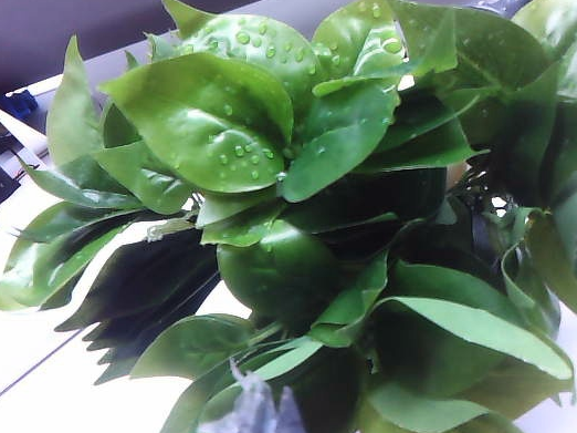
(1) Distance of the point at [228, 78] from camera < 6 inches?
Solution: no
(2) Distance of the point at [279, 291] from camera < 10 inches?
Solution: yes
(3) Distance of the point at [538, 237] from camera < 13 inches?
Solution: yes
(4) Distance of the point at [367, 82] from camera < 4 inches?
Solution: no
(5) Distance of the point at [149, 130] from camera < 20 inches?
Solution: yes
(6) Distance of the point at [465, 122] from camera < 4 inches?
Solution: no
